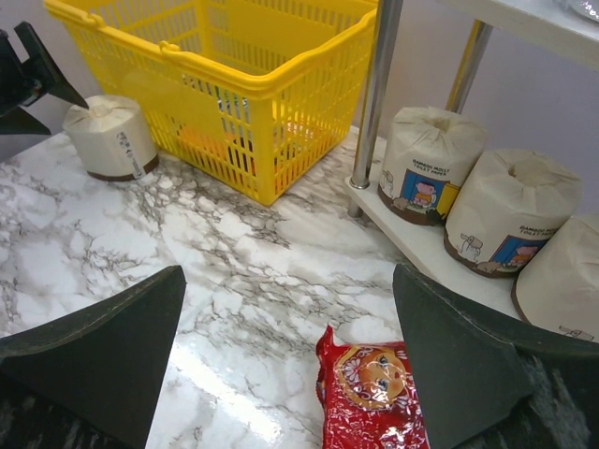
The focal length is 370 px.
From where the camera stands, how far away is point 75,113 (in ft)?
1.886

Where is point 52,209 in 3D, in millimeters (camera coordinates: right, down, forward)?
(-408, -29, 596)

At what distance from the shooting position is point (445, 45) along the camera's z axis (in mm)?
564

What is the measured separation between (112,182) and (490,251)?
596mm

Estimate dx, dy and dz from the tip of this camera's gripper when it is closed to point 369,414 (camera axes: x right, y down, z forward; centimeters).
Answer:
(6.9, 15.8, 19.5)

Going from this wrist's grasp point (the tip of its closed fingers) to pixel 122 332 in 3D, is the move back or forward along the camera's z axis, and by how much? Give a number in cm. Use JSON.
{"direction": "back", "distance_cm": 5.2}

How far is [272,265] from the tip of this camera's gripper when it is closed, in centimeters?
38.0

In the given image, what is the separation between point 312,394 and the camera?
41.2 centimetres

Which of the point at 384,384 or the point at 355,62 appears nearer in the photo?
the point at 384,384

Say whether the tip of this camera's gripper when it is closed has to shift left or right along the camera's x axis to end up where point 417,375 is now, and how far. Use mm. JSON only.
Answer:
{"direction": "right", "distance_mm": 44}

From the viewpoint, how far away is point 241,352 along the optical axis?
44.3 centimetres

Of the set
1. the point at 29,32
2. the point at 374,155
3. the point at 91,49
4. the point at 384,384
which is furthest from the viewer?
the point at 374,155

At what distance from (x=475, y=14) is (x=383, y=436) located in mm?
361

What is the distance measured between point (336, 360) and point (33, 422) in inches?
13.17

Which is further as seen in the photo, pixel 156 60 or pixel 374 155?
pixel 374 155

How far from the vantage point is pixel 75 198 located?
0.610 m

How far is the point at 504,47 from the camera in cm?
51.7

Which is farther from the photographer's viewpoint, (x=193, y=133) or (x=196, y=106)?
(x=193, y=133)

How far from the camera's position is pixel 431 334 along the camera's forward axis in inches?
4.18

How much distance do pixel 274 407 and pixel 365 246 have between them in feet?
0.841

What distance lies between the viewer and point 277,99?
1.453ft

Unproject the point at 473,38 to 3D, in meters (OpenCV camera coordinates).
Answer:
(0.212, -0.233, 0.451)

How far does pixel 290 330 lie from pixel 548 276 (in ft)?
0.946

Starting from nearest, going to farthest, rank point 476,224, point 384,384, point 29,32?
point 384,384
point 476,224
point 29,32

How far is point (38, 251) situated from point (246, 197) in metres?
0.319

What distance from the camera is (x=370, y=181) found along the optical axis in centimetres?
54.7

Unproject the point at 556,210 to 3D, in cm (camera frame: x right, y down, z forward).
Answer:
(25.1, -1.6, 35.9)
